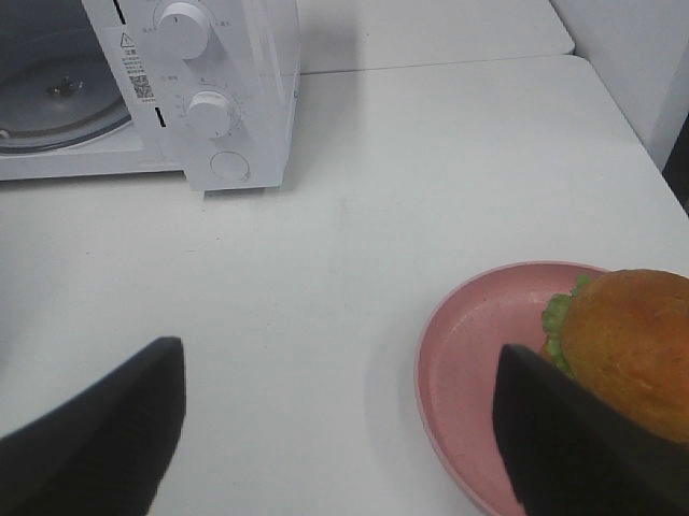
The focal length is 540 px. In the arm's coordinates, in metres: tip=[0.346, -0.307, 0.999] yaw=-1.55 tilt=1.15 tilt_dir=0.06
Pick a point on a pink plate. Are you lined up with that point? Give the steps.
Pink plate: at (474, 376)
Going straight down, the gripper lands: below the image
Error right in the image: about 0.077 m
Error up in the image: about 0.133 m
Image right, in the arm's axes = (cos(yaw), sin(yaw)) = (cos(-1.55), sin(-1.55)) = (0.021, -1.000)
Image up, in the arm's axes = (-sin(yaw), cos(yaw)) = (1.000, 0.021)
Move = error right * image right + error up * image up = 0.077 * (0.021, -1.000) + 0.133 * (1.000, 0.021) = (0.135, -0.074) m
New position = tip + move = (0.346, -0.307) + (0.135, -0.074) = (0.481, -0.381) m
Distance to move = sqrt(0.135^2 + (-0.074)^2) = 0.154 m
Lined up (within 0.02 m)? 0.154 >= 0.02, so no
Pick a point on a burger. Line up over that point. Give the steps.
Burger: at (630, 344)
Going straight down, the gripper lands: below the image
Error right in the image: about 0.142 m
Error up in the image: about 0.097 m
Image right, in the arm's axes = (cos(yaw), sin(yaw)) = (cos(-1.55), sin(-1.55)) = (0.021, -1.000)
Image up, in the arm's axes = (-sin(yaw), cos(yaw)) = (1.000, 0.021)
Move = error right * image right + error up * image up = 0.142 * (0.021, -1.000) + 0.097 * (1.000, 0.021) = (0.100, -0.140) m
New position = tip + move = (0.346, -0.307) + (0.100, -0.140) = (0.446, -0.447) m
Distance to move = sqrt(0.100^2 + (-0.140)^2) = 0.172 m
Lined up before moving (within 0.02 m)? 0.172 >= 0.02, so no
